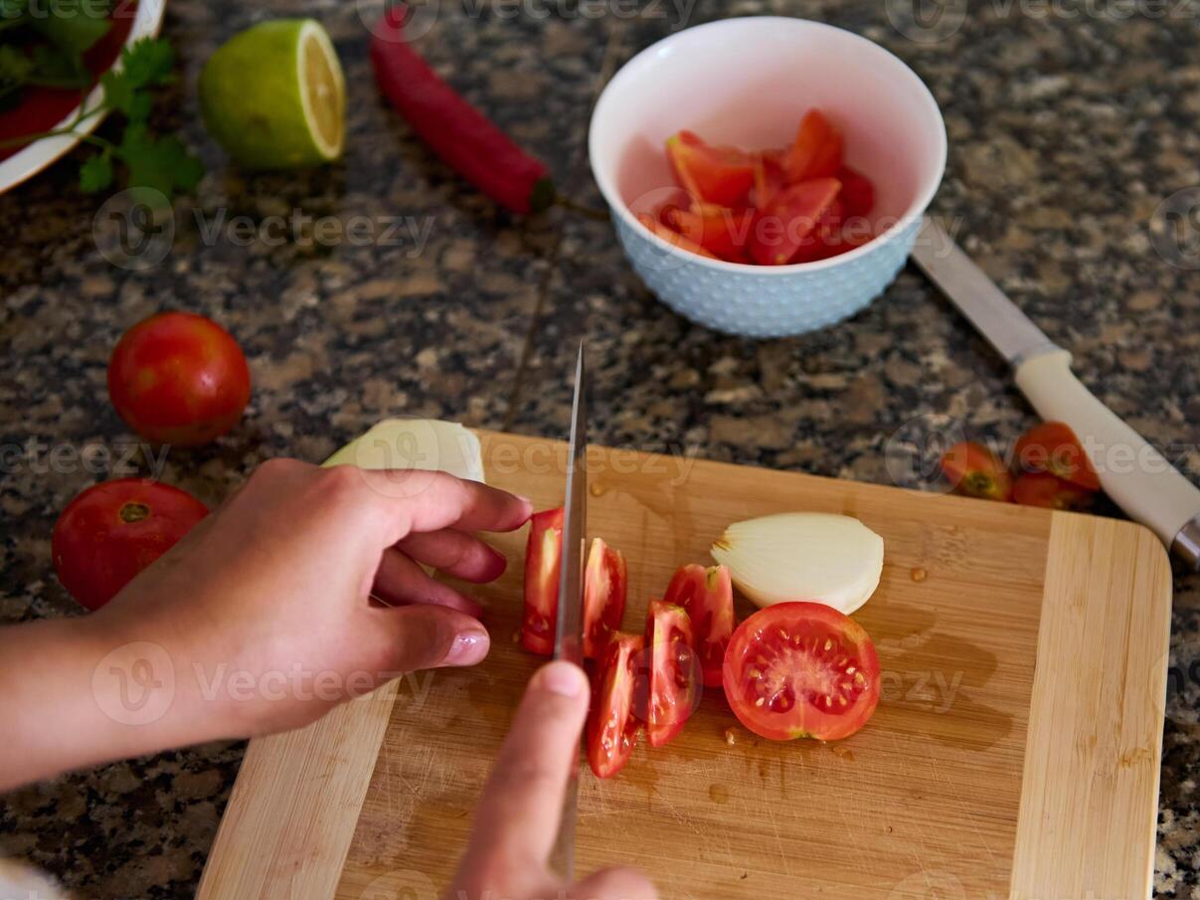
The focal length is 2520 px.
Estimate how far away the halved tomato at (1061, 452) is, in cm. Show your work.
Edges: (1012, 457), (1099, 480)
Real size ~ 3.4 cm
Size in the image = sqrt((1099 - 1012)**2 + (480 - 457)**2) = 90 px
Depth = focal length * real size / size in the image = 2520 * 3.4 / 90 = 95.2 cm
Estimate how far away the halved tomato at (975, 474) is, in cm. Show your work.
Edges: (941, 470), (1008, 471)
Real size ~ 2.5 cm
Size in the image = sqrt((1008 - 941)**2 + (471 - 470)**2) = 67 px
Depth = focal length * real size / size in the image = 2520 * 2.5 / 67 = 94.0 cm
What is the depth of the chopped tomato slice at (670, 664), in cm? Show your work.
Edges: (664, 601), (659, 746)
Real size ~ 5.1 cm
Size in the image = sqrt((664 - 659)**2 + (746 - 601)**2) = 145 px
Depth = focal length * real size / size in the image = 2520 * 5.1 / 145 = 88.6 cm
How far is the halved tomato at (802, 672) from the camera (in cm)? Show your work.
Edges: (722, 672), (880, 672)
Real size ~ 5.5 cm
Size in the image = 880 - 722 = 158 px
Depth = focal length * real size / size in the image = 2520 * 5.5 / 158 = 87.7 cm
